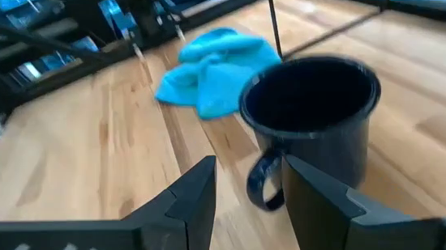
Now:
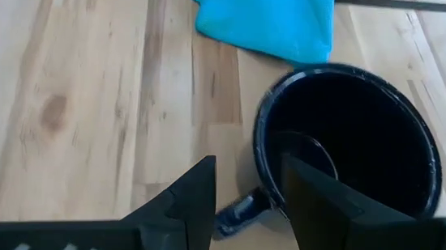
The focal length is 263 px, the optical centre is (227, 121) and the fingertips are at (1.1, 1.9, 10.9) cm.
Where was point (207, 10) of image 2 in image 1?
[203, 104]
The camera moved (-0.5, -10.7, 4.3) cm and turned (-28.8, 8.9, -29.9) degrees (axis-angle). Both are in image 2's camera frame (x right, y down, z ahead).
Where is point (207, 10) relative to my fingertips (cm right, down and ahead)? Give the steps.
Match in image 1: (203, 104)
Lens distortion: small
Corrected for the turn = (203, 104) rotated by (28.8, -8.9, 29.9) degrees = (207, -67)
Disparity in y = -67 - 10 = -77 px
Pixels from centre = -67 - 121 = -188 px
Depth = (focal length · move down - pixels from centre · move ahead) / disparity = (263 · (-10.7) - (-188) · 4.3) / (-77) = (-2814.1 - (-808.4)) / (-77) = -2005.7 / (-77) = 26.0 cm
Right of the camera = (x - centre x) · depth / focal length = (207 - 227) · 26.0 / 263 = -2.0 cm
Down from the camera = (y - centre y) · depth / focal length = (10 - 121) · 26.0 / 263 = -11.0 cm
Offset = (right, down, depth) - fingertips = (-2.0, -11.0, 26.0) - (1.1, 1.9, 10.9) = (-3.1, -12.9, 15.1) cm
Between the fingers? no
